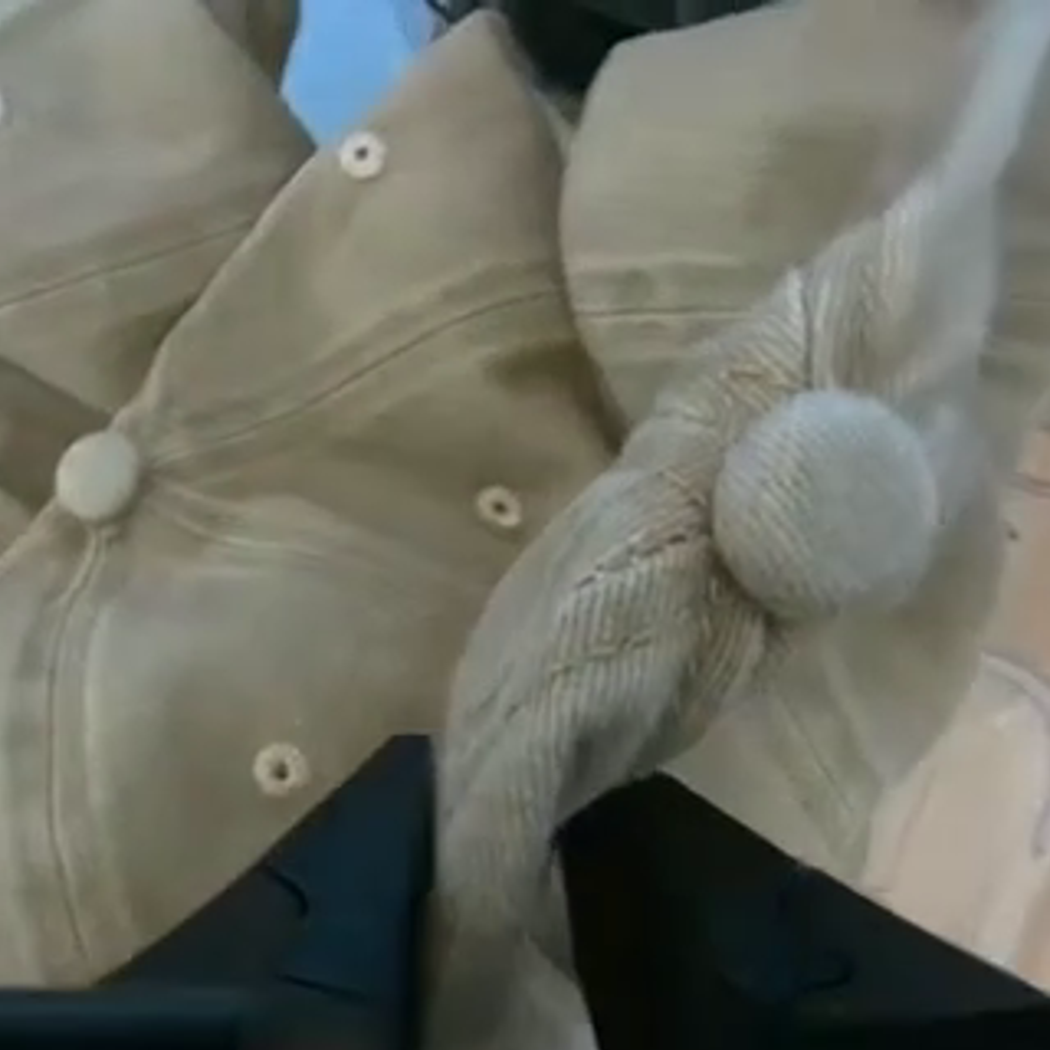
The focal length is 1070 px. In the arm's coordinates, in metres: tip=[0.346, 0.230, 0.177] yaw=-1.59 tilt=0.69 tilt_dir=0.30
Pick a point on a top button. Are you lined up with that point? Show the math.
Top button: at (825, 493)
Spot straight below the gripper: (501, 786)
Error right in the picture ≈ 0.032 m
Error up in the picture ≈ 0.021 m
Picture right, in the arm's axes = (cos(yaw), sin(yaw)) = (cos(-1.59), sin(-1.59)) = (-0.019, -1.000)
Picture up, in the arm's axes = (-sin(yaw), cos(yaw)) = (1.000, -0.019)
Move = error right × picture right + error up × picture up = 0.032 × (-0.019, -1.000) + 0.021 × (1.000, -0.019) = (0.020, -0.032) m
New position = tip + move = (0.346, 0.230) + (0.020, -0.032) = (0.366, 0.198) m
Distance to move = √(0.020² + (-0.032)²) = 0.038 m
Lined up (within 0.02 m)? 0.038 ≥ 0.02, so no
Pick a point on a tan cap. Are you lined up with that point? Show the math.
Tan cap: at (195, 562)
Spot straight below the gripper: (501, 786)
Error right in the picture ≈ -0.061 m
Error up in the picture ≈ 0.046 m
Picture right, in the arm's axes = (cos(yaw), sin(yaw)) = (cos(-1.59), sin(-1.59)) = (-0.019, -1.000)
Picture up, in the arm's axes = (-sin(yaw), cos(yaw)) = (1.000, -0.019)
Move = error right × picture right + error up × picture up = -0.061 × (-0.019, -1.000) + 0.046 × (1.000, -0.019) = (0.047, 0.060) m
New position = tip + move = (0.346, 0.230) + (0.047, 0.060) = (0.393, 0.290) m
Distance to move = √(0.047² + 0.060²) = 0.076 m
Lined up (within 0.02 m)? 0.076 ≥ 0.02, so no
